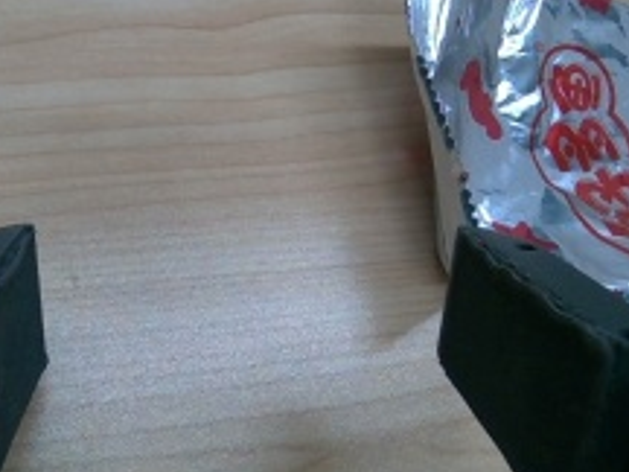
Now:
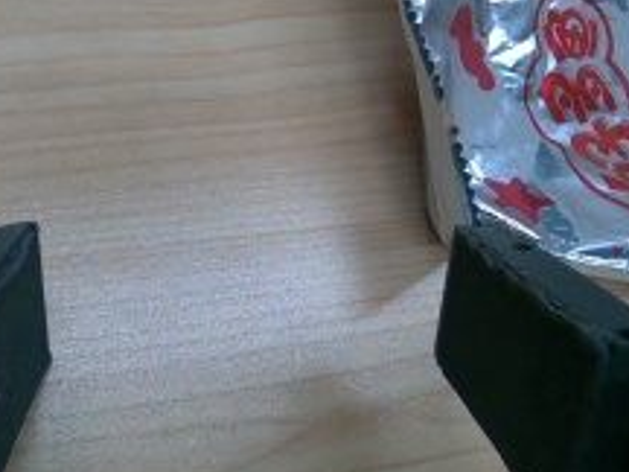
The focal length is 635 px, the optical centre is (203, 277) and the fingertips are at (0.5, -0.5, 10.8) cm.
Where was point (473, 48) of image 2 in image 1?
[481, 99]
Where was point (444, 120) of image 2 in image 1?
[453, 169]
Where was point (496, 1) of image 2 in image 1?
[504, 56]
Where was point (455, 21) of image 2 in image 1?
[465, 75]
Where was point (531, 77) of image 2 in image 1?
[537, 127]
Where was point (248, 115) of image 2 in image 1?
[270, 158]
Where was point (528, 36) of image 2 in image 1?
[534, 89]
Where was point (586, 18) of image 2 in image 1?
[589, 73]
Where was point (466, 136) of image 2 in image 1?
[475, 182]
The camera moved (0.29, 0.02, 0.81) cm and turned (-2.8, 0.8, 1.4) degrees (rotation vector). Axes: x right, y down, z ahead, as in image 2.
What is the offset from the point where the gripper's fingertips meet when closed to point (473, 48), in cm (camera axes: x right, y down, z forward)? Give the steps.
Same point in image 1: (481, 99)
Lens distortion: small, but the point shifts too little to triangulate reliably
Estimated depth ≈ 15.4 cm
Right of the camera = (x − centre x) × depth ÷ focal length = (473 − 203) × 15.4 ÷ 635 = 6.5 cm
Down from the camera = (y − centre y) × depth ÷ focal length = (48 − 277) × 15.4 ÷ 635 = -5.6 cm
Offset = (right, down, depth) − fingertips = (6.5, -5.6, 15.4) − (0.5, -0.5, 10.8) = (6.0, -5.1, 4.6) cm
Would the fingertips close on that exact spot? no
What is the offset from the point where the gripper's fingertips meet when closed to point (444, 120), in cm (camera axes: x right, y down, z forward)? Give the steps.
Same point in image 1: (453, 169)
Lens distortion: small
Corrected for the turn = (453, 169) rotated by (2.8, -0.8, -1.4) degrees = (442, 131)
Shift in y = 131 − 120 = 11 px
Pixels from centre = 131 − 277 = -146 px
Depth = (focal length × move down − pixels from centre × move ahead) ÷ shift = (635 × 0.02 − (-146) × 0.81) ÷ 11 = (12.7 − (-118.26)) ÷ 11 = 130.96 ÷ 11 = 11.9 cm
Right of the camera = (x − centre x) × depth ÷ focal length = (444 − 203) × 11.9 ÷ 635 = 4.5 cm
Down from the camera = (y − centre y) × depth ÷ focal length = (120 − 277) × 11.9 ÷ 635 = -2.9 cm
Offset = (right, down, depth) − fingertips = (4.5, -2.9, 11.9) − (0.5, -0.5, 10.8) = (4.0, -2.4, 1.1) cm
Would the fingertips close on that exact spot? no
